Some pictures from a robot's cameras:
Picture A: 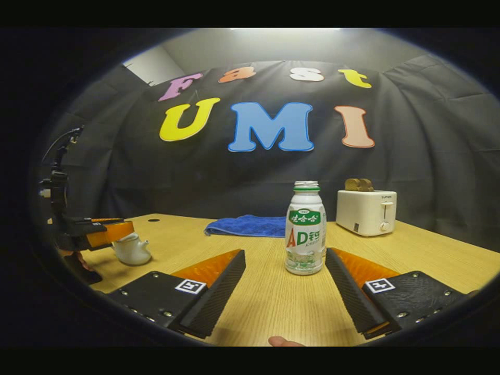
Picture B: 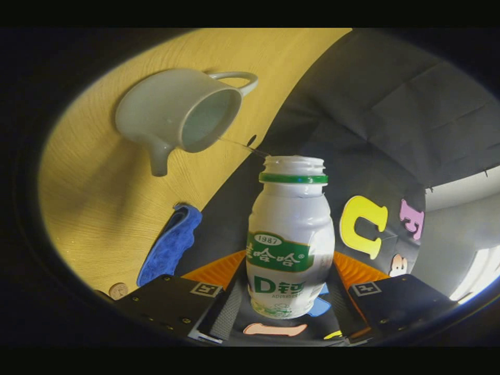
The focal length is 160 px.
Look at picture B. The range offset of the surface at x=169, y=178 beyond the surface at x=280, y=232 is 14.1 centimetres.
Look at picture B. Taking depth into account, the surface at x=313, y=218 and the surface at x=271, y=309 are 9.3 centimetres apart.
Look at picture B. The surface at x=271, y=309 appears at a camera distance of 8.7 centimetres.
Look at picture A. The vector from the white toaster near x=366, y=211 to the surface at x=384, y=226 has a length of 9.4 centimetres.
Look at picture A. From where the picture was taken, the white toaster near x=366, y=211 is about 35.1 centimetres away.
